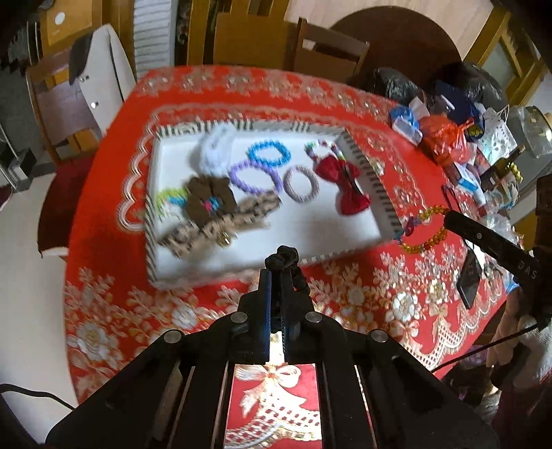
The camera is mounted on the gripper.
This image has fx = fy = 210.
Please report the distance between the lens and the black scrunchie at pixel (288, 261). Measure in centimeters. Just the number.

12.1

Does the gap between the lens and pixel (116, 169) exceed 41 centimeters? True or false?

false

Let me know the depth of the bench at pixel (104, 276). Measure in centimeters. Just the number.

18.4

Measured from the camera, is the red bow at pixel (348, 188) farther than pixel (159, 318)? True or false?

true

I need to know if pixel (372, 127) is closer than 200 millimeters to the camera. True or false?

false

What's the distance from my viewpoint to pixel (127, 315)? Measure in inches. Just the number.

6.9

